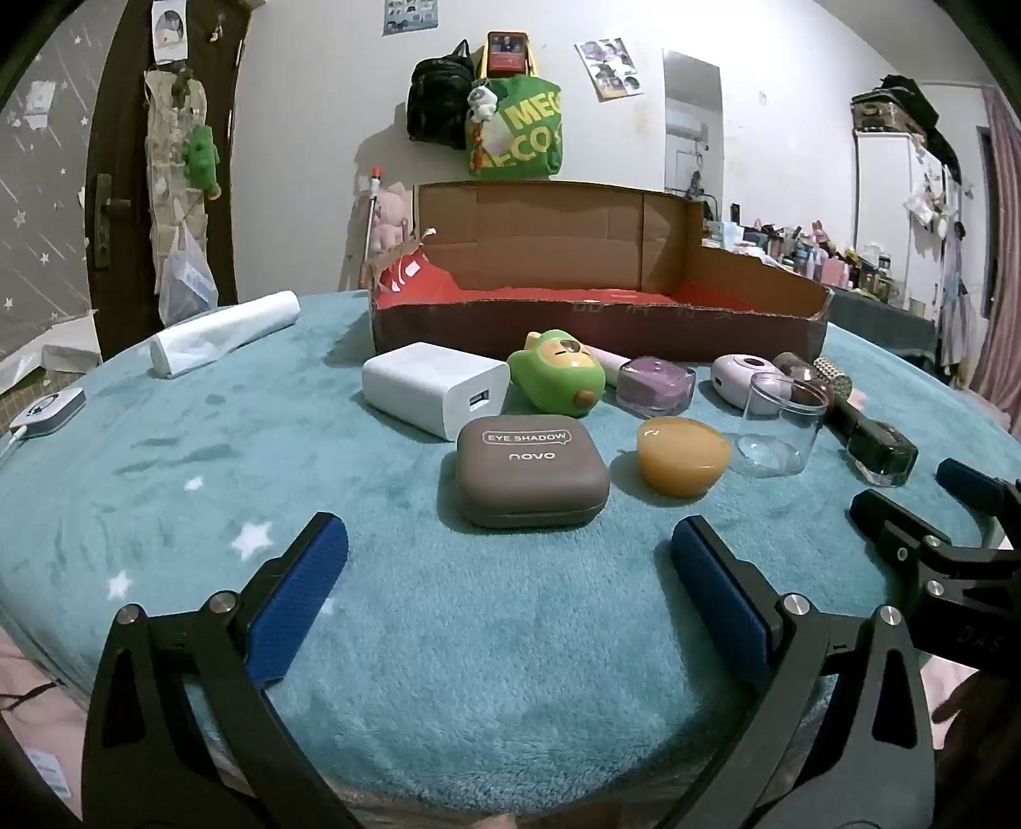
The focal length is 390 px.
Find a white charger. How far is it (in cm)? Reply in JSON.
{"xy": [434, 387], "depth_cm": 15.5}
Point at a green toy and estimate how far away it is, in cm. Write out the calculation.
Pixel: (554, 370)
Endpoints: (530, 400), (585, 346)
Apparent span = √((585 - 530)² + (400 - 346)²) = 77 px
Real span ≈ 3.6 cm
Depth = focal length · real span / apparent span = 390 · 3.6 / 77 = 18.2 cm
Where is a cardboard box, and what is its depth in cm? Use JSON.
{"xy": [611, 266], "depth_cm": 46.7}
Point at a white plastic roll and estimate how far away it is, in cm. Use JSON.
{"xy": [196, 340], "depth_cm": 24.0}
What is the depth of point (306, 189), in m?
1.175
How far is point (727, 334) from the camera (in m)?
0.241
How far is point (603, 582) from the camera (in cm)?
9.6
